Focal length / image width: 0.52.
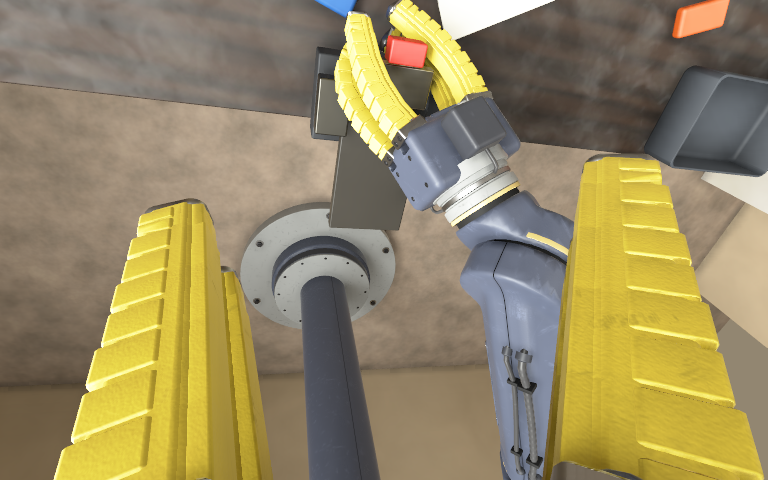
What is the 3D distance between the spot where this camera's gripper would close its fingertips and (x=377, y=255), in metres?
1.291

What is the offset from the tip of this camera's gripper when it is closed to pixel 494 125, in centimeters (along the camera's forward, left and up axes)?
(14.6, -7.6, 7.8)

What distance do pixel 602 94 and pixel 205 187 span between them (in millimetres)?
1086

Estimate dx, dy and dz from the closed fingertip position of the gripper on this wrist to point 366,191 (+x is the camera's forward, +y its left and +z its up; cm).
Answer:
(27.7, 2.2, 4.7)

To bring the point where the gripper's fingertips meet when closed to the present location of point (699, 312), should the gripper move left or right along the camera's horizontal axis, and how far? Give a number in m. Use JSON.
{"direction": "right", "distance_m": 0.053}

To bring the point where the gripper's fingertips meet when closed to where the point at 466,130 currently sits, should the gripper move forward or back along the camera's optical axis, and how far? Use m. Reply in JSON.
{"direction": "forward", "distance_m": 0.138}

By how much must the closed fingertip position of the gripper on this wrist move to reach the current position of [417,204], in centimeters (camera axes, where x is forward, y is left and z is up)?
(18.1, -2.3, 2.5)

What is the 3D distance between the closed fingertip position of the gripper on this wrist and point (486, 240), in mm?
187

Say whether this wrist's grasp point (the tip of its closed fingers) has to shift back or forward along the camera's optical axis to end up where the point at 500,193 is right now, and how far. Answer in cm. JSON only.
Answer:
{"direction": "forward", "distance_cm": 15.2}

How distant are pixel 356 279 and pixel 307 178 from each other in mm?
365

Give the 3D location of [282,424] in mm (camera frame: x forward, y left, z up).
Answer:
(1558, 388, -705)

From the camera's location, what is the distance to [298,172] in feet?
4.113

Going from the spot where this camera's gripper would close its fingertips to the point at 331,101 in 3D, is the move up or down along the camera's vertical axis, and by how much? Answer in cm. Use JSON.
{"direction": "up", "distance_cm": 11.8}

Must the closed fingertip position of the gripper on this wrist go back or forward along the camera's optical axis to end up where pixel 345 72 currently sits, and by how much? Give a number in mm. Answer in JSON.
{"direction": "forward", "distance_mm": 189}

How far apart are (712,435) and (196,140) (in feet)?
4.143

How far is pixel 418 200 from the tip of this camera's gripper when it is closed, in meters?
0.180

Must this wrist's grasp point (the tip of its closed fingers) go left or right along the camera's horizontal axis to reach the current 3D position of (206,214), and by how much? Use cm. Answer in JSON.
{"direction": "left", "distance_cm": 6.2}

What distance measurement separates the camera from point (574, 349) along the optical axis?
0.071 metres

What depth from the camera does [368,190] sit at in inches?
16.68

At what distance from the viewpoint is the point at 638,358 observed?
66 millimetres
